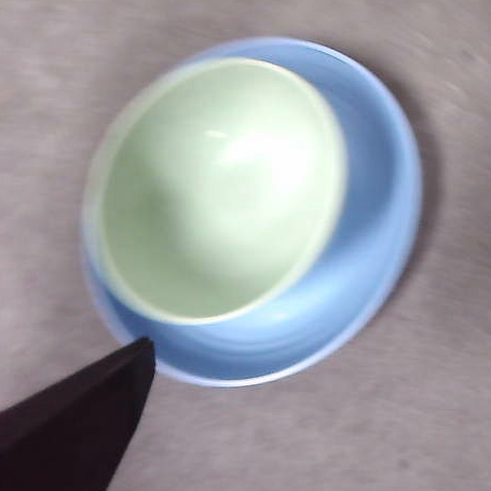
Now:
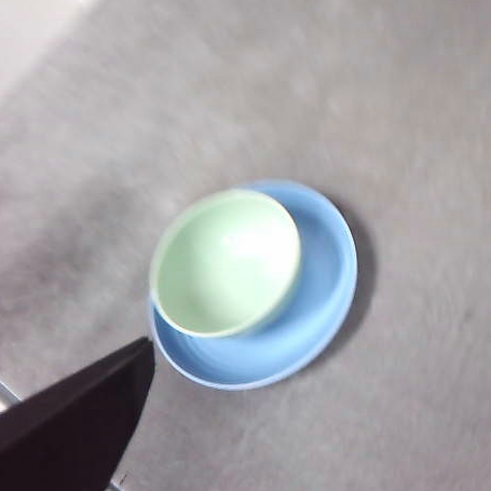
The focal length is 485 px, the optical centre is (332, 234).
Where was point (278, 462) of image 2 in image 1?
[172, 433]
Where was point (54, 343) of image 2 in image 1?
out of view
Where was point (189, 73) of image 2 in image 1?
out of view
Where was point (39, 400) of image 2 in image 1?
on the gripper
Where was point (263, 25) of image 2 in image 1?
out of view
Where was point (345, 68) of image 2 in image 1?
out of view
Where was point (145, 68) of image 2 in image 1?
out of view
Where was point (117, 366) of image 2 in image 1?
on the gripper
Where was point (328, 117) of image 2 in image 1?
out of view
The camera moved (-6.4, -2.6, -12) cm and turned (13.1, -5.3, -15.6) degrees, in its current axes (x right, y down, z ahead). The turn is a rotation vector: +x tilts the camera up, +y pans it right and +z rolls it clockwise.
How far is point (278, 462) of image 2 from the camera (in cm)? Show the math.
In image 1: (172, 433)
Lens distortion: small
Without the rotation = (172, 433) rotated by (-13.1, 5.3, 15.6) degrees = (138, 516)
Parallax in x = 138 - 278 = -140 px
Pixels from centre = 138 - 332 = -194 px
Depth = (focal length · move right - pixels from centre · move ahead) / parallax = (485 · (-6.4) - (-194) · (-12)) / (-140) = (-3104 - 2328) / (-140) = -5432 / (-140) = 38.8 cm
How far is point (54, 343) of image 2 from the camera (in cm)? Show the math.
In image 1: out of view, so can't triangulate
Depth by eye ≈ 49.7 cm
